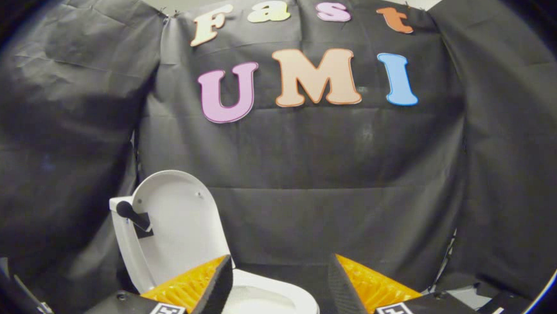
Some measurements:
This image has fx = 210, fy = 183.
Prompt: What is the distance between the camera and the spot at pixel 361,218? Answer in inches.
Response: The depth of the spot at pixel 361,218 is 31.2 in.

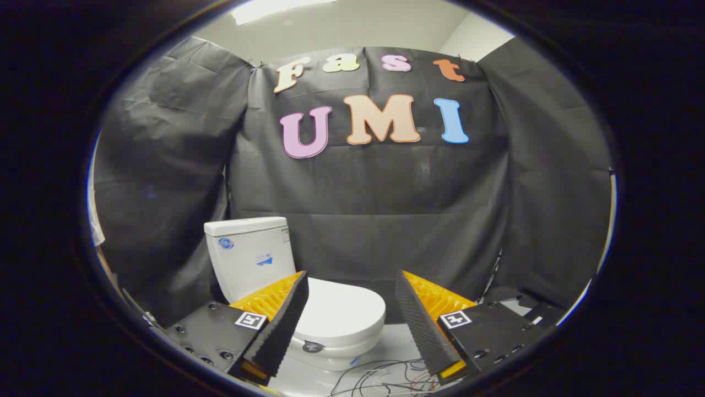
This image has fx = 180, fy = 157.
Prompt: What is the distance between the camera and the spot at pixel 286,269? Answer in inches.
Response: The depth of the spot at pixel 286,269 is 28.2 in.

